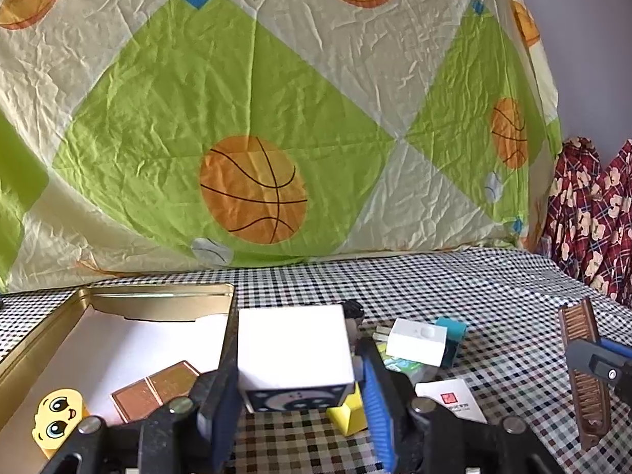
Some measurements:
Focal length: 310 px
After rotating the image 360 degrees, is the white cube near (x=293, y=349) on the left or right of the yellow face block near (x=55, y=421)?
Answer:
right
If this photo were flipped vertically, top to bottom, would the yellow face block near (x=55, y=421) be on the left or right side of the white cube near (x=293, y=349)?
Answer:
left
If the copper-coloured flat box near (x=152, y=390) is the target, which direction of camera turn would worsen the aim, left or right?
Answer:
right
